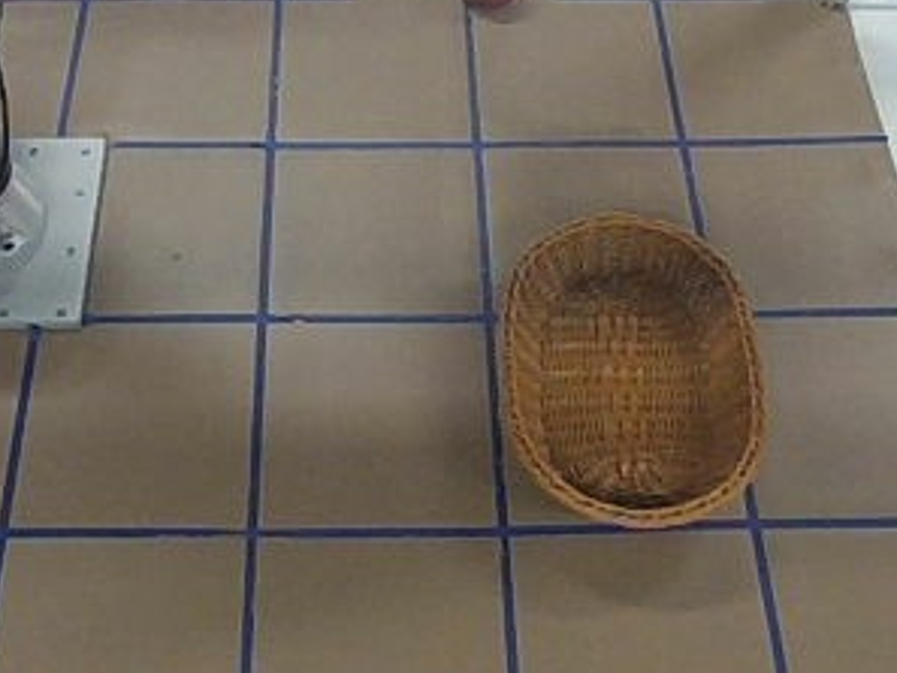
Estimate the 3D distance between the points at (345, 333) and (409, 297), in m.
0.081
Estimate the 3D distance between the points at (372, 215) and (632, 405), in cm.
36.2
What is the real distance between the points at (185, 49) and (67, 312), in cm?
39.9
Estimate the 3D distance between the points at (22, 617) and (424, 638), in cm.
36.9
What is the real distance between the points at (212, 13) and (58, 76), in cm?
20.9
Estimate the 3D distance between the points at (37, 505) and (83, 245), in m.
0.301
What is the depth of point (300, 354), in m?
1.159
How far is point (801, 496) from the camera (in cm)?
107.5
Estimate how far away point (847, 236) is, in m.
1.227
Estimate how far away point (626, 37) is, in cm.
137.6
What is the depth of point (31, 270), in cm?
119.5
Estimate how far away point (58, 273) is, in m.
1.194
